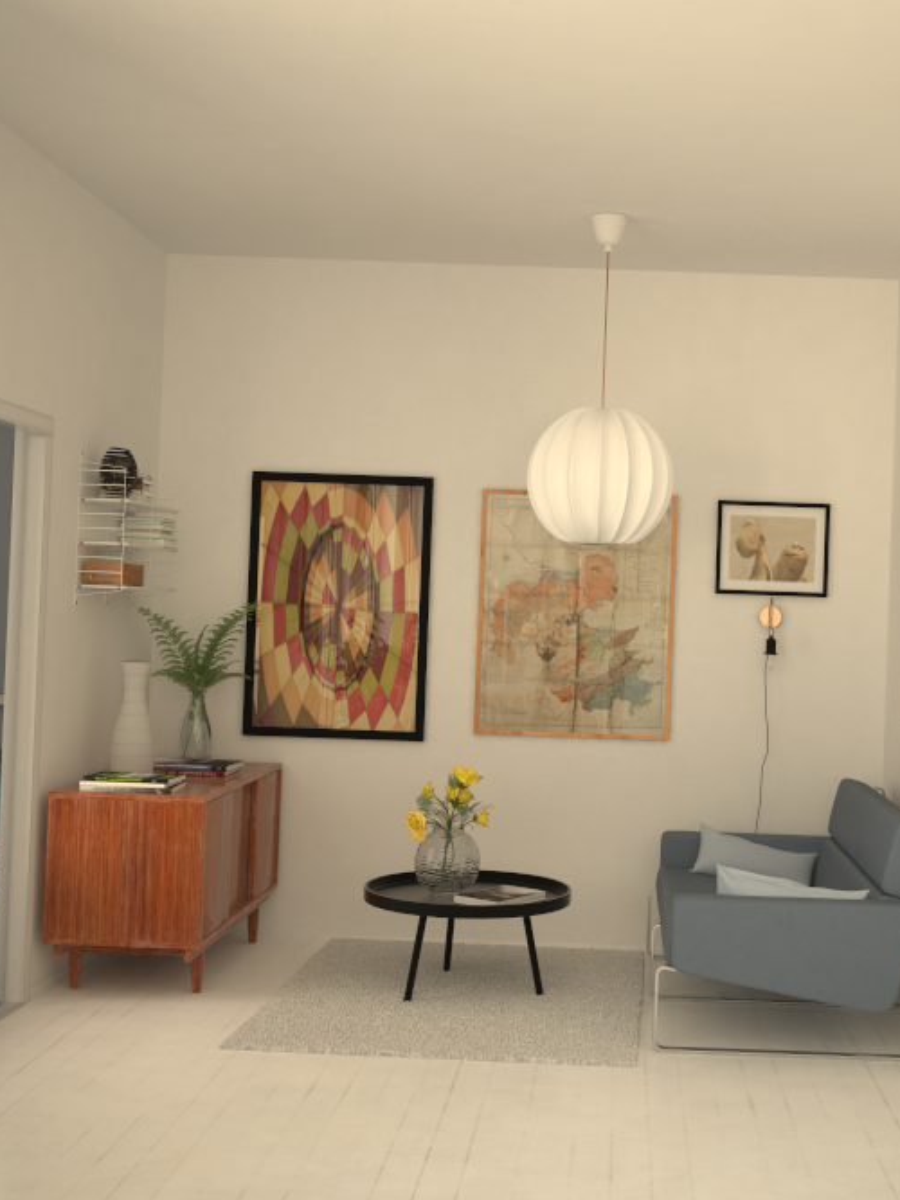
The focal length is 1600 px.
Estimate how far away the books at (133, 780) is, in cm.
571.8
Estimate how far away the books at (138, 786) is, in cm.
571.8
